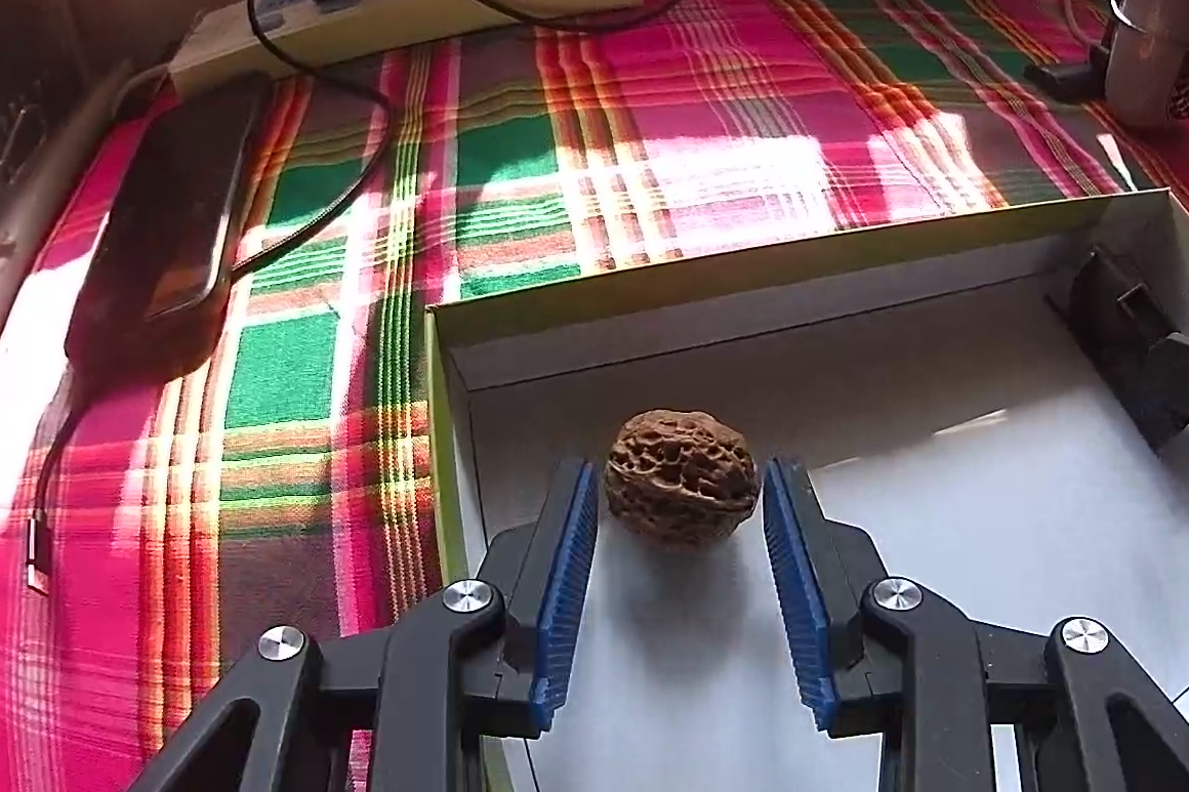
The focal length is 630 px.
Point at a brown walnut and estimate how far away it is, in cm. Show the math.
Pixel: (680, 475)
Edges: (611, 450), (753, 504)
Span in the image = √((753 − 611)² + (504 − 450)²) = 152 px
True span ≈ 3.1 cm
Distance from the camera = focal length × true span / span in the image = 630 × 3.1 / 152 = 12.8 cm
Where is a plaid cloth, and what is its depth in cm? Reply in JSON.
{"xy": [828, 87], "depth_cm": 25.5}
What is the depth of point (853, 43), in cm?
28.5
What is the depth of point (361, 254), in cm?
18.6
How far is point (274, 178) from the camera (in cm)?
21.0
